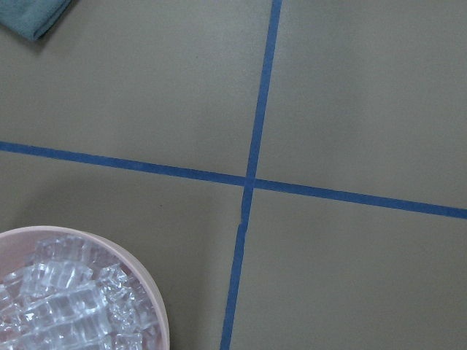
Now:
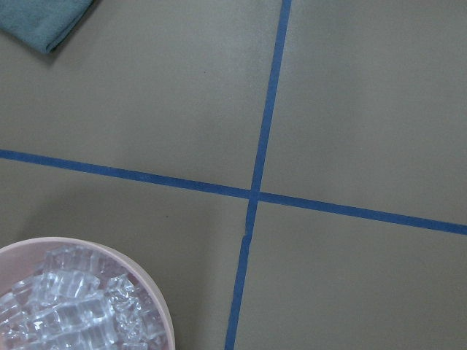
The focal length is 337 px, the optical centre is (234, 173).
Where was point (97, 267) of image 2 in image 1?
[89, 257]
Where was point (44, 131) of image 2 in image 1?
[33, 121]
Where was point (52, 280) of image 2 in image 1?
[42, 271]
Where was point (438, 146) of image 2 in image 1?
[438, 129]
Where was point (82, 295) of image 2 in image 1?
[74, 286]
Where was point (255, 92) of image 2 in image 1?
[249, 77]
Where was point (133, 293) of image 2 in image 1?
[126, 283]
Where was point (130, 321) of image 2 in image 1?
[124, 311]
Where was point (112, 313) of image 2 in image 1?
[105, 303]
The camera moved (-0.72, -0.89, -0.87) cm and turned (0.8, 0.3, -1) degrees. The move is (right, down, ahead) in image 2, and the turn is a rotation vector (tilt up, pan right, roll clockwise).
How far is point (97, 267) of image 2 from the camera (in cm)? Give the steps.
Match in image 1: (89, 257)
Lens distortion: small
With the camera's turn undone = (89, 257) rotated by (-0.8, -0.3, 1) degrees = (85, 260)
Parallax in x = 85 − 97 = -12 px
Pixels from centre = 85 − 234 = -149 px
Depth = (focal length × move right − pixels from centre × move ahead) ÷ parallax = (337 × (-0.72) − (-149) × (-0.87)) ÷ (-12) = (-242.64 − 129.63) ÷ (-12) = -372.27 ÷ (-12) = 31.0 cm
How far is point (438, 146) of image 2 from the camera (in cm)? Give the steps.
Match in image 1: (438, 129)
Lens distortion: small
With the camera's turn undone = (438, 129) rotated by (-0.8, -0.3, 1) degrees = (436, 137)
Parallax in y = 137 − 146 = -9 px, too small to triangulate
Depth by eye ≈ 36.4 cm
